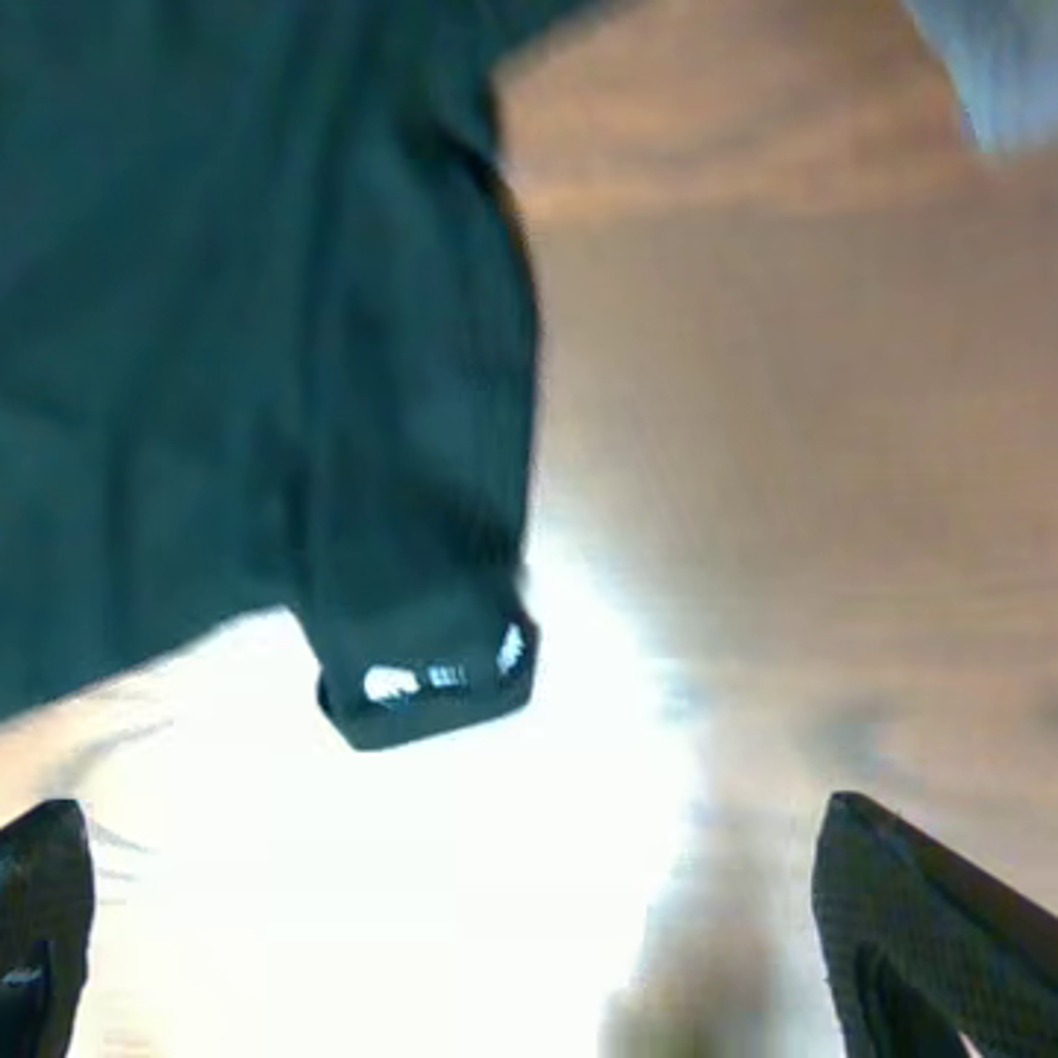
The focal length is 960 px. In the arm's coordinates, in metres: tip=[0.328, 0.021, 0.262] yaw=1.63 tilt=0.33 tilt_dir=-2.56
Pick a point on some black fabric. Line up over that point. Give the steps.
Black fabric: at (27, 298)
Spot straight below the gripper: (572, 513)
Error right in the picture ≈ -0.219 m
Error up in the picture ≈ 0.082 m
Picture right, in the arm's axes = (cos(yaw), sin(yaw)) = (cos(1.63), sin(1.63)) = (-0.059, 0.998)
Picture up, in the arm's axes = (-sin(yaw), cos(yaw)) = (-0.998, -0.059)
Move = error right × picture right + error up × picture up = -0.219 × (-0.059, 0.998) + 0.082 × (-0.998, -0.059) = (-0.069, -0.223) m
New position = tip + move = (0.328, 0.021) + (-0.069, -0.223) = (0.259, -0.202) m
Distance to move = √((-0.069)² + (-0.223)²) = 0.233 m
Lined up before moving (within 0.02 m)? 0.233 ≥ 0.02, so no
